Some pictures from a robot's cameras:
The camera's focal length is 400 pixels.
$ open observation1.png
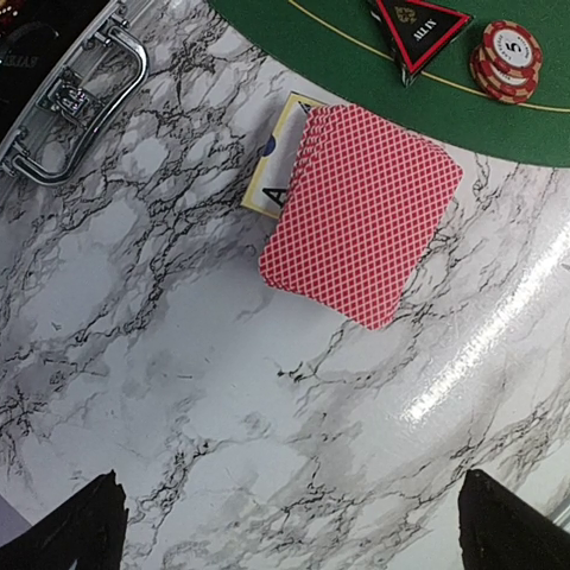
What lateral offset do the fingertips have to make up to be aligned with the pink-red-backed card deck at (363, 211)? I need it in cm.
Right 3.3 cm
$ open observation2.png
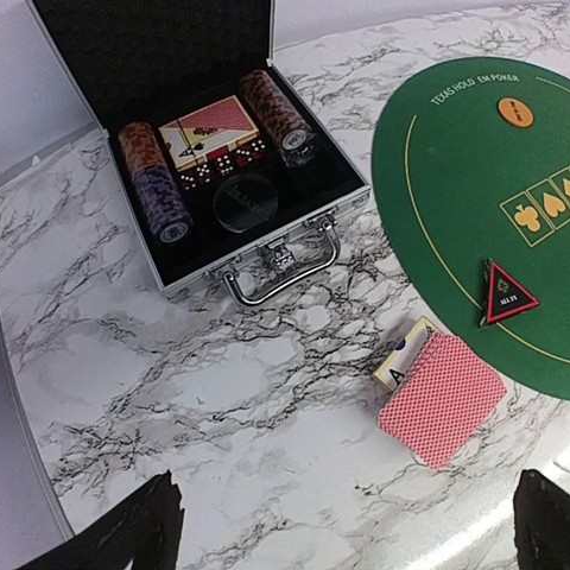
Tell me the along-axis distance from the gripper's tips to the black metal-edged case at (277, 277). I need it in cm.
Approx. 26.2 cm
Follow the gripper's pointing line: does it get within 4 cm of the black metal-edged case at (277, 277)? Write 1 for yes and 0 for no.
0
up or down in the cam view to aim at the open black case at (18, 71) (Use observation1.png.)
Up
